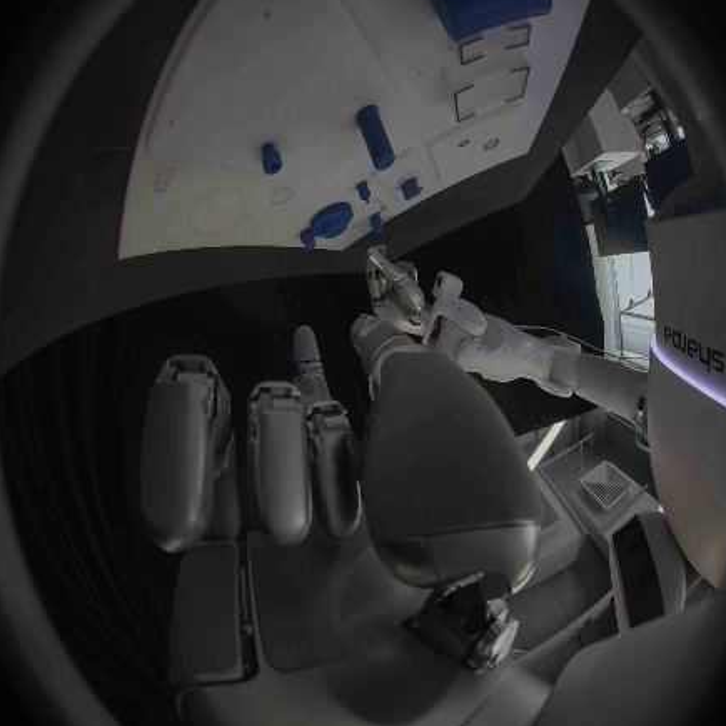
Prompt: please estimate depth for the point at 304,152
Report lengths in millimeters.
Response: I'd say 139 millimeters.

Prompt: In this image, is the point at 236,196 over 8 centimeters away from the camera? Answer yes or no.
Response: Yes.

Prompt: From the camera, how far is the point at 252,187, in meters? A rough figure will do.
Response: Roughly 0.16 meters.

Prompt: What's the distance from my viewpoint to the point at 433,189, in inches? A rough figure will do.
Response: 12 inches or so.

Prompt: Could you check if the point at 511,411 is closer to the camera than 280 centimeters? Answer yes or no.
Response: Yes.

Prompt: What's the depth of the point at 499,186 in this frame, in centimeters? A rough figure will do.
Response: Roughly 38 centimeters.

